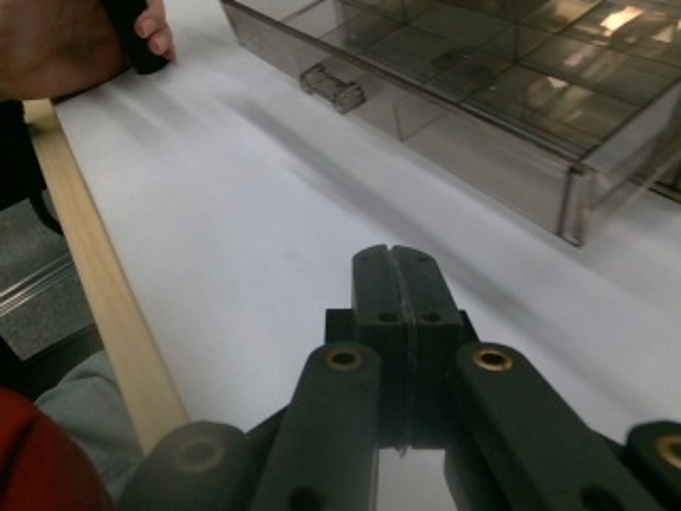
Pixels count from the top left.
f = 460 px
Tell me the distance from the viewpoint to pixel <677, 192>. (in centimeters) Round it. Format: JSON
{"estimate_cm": 17}

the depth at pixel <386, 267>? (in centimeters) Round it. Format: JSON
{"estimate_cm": 10}

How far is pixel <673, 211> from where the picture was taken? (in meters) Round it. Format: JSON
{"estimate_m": 0.17}

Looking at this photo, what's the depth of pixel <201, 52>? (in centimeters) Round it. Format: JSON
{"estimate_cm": 36}

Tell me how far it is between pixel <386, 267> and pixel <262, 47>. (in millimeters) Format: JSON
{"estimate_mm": 210}

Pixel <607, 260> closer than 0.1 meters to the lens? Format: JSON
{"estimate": false}

